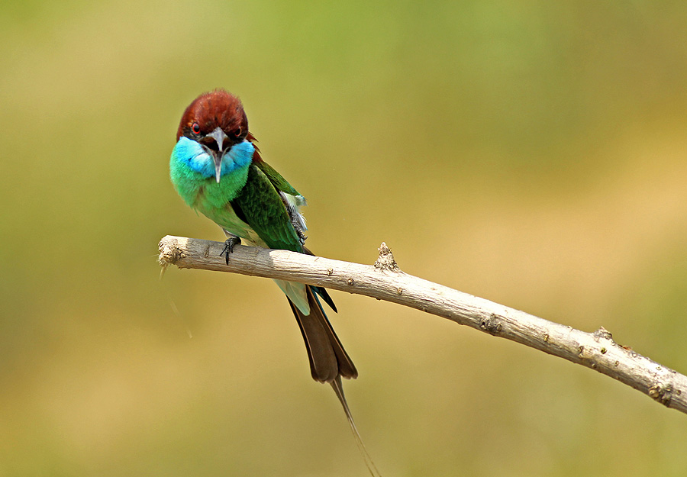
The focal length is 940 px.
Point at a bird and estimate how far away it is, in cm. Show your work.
Pixel: (255, 220)
Edges: (194, 101), (374, 473)
Size in the image = √((374 - 194)² + (473 - 101)²) = 413 px
Real size ≈ 17.5 cm
Depth = focal length × real size / size in the image = 940 × 17.5 / 413 = 39.8 cm
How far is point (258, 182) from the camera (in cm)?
39.9
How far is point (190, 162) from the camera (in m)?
0.38
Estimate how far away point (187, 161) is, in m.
0.39
